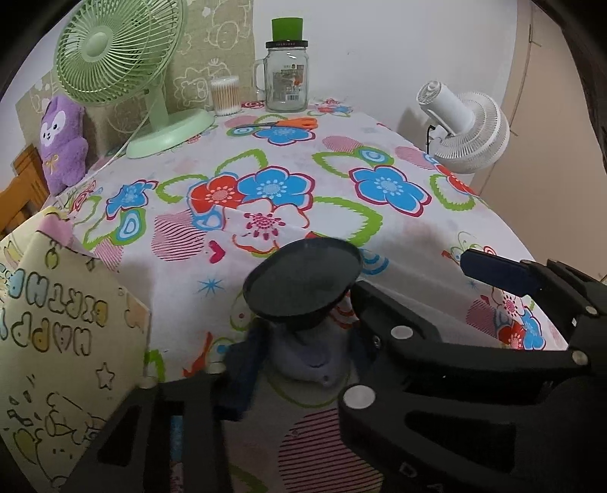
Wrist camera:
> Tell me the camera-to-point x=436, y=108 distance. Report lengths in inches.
16.5
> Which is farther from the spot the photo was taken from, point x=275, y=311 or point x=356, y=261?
point x=356, y=261
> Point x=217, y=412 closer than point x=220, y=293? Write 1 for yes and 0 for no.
1
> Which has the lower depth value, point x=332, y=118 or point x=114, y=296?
point x=114, y=296
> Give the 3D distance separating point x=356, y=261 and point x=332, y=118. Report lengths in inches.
12.2
